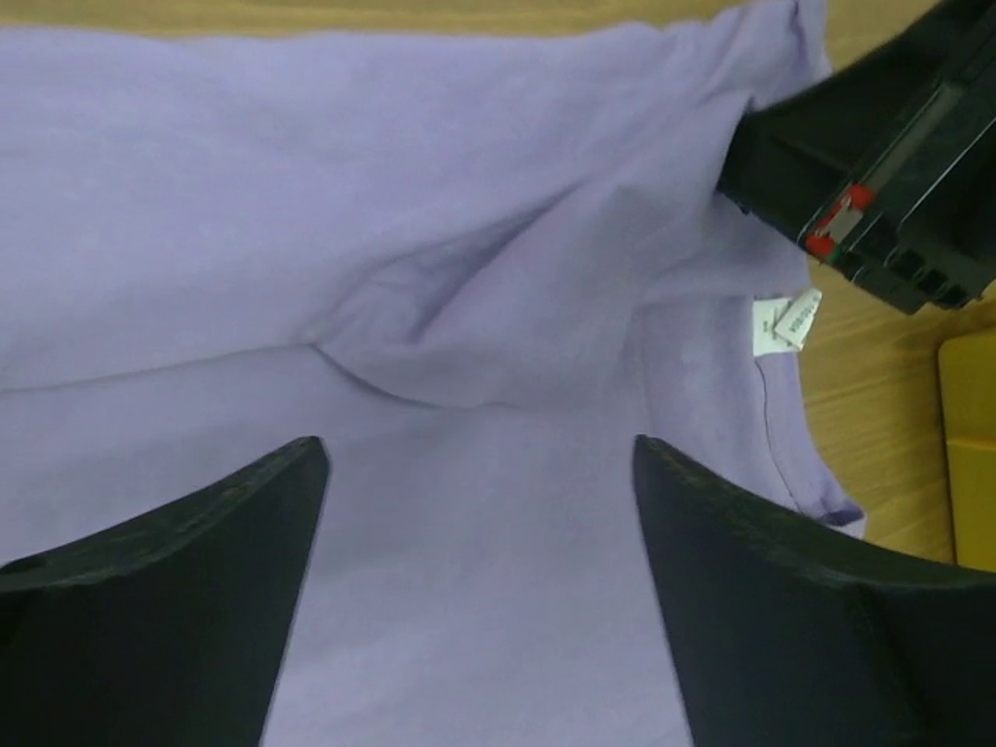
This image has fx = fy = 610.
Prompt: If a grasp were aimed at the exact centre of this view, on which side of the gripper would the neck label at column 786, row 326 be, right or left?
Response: right

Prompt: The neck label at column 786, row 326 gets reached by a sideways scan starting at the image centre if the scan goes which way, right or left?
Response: right

